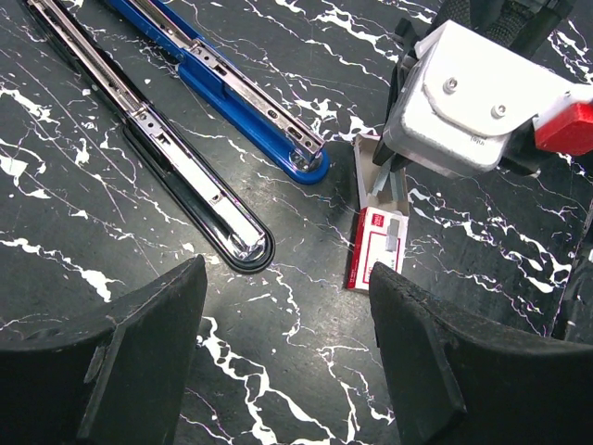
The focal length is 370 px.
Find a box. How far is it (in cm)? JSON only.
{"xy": [382, 229], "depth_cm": 29.4}
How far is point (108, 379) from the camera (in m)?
0.072
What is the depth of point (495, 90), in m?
0.130
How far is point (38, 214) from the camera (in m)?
0.266
